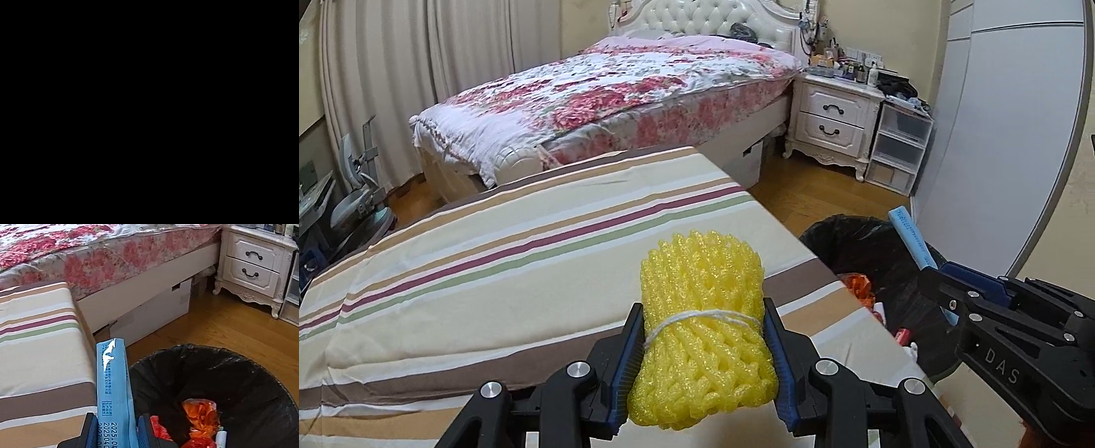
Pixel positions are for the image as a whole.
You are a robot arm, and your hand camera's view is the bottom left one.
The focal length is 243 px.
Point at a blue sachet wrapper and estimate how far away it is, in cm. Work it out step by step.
Location: (114, 399)
Edge pixels: (96, 416), (135, 416)
Span in the image = 135 - 96 = 39 px
Real span ≈ 1.9 cm
Depth = focal length × real span / span in the image = 243 × 1.9 / 39 = 11.8 cm
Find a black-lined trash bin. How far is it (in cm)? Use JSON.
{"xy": [268, 383], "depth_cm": 32.0}
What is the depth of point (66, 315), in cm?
32.1
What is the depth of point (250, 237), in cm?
128.8
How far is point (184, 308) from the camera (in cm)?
147.8
